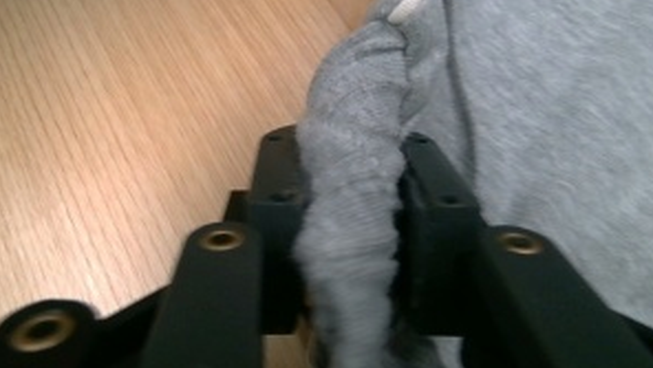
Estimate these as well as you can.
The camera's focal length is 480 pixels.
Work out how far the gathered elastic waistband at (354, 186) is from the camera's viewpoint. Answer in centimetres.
8.3 cm
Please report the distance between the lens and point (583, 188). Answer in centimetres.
10.2 cm
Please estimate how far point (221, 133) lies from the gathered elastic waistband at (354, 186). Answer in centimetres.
5.0 cm
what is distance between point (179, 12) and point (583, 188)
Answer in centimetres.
11.2 cm
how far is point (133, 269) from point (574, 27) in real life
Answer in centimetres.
12.9 cm
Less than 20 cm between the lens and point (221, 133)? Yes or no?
Yes
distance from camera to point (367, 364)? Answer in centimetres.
7.7 cm
